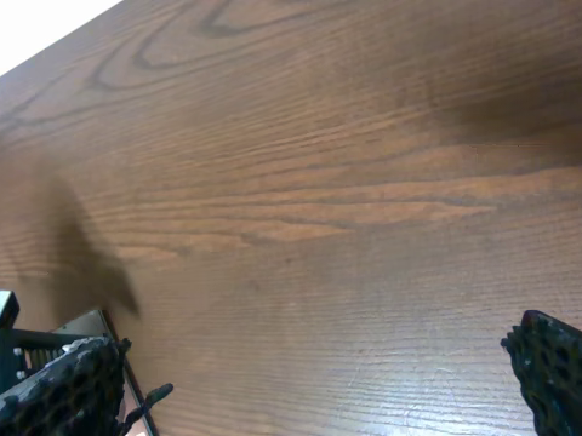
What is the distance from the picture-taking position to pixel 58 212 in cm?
51.0

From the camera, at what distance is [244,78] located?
15.18 inches

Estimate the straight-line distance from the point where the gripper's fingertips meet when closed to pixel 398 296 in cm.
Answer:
19.9

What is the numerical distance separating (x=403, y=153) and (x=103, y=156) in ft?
1.193

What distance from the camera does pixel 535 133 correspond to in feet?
0.821

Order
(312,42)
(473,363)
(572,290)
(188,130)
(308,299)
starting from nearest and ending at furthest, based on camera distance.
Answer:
(572,290) < (473,363) < (308,299) < (312,42) < (188,130)

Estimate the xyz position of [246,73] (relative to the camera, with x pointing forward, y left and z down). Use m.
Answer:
(0.386, 0.043, -0.142)

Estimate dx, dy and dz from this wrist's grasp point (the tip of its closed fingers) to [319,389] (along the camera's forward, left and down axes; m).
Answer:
(0.202, -0.019, 0.096)

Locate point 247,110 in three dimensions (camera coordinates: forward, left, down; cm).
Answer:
(37.7, 4.1, -10.3)

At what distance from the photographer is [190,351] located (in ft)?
1.201

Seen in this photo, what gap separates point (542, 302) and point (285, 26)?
1.027 ft

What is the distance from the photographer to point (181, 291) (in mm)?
383

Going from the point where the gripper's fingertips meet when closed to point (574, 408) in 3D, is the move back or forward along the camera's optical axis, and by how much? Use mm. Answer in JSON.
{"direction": "back", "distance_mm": 20}

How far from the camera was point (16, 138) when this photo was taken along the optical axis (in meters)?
0.598

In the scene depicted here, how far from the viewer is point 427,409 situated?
257 mm

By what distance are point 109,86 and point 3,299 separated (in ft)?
0.898

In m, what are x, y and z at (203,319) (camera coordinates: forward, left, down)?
(0.364, 0.080, 0.093)

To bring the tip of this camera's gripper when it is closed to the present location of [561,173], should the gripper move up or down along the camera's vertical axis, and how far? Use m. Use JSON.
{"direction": "up", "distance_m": 0.062}

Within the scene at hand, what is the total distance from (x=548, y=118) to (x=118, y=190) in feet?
1.382

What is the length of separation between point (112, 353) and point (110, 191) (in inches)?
16.34

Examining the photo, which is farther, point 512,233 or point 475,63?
point 475,63

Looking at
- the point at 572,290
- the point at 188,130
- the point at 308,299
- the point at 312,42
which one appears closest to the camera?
the point at 572,290

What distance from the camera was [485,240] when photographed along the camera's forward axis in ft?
0.838

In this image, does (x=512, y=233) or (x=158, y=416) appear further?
(x=158, y=416)

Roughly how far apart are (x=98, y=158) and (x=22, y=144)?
0.635 feet

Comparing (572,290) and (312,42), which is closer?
(572,290)

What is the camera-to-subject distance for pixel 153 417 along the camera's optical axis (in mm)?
376
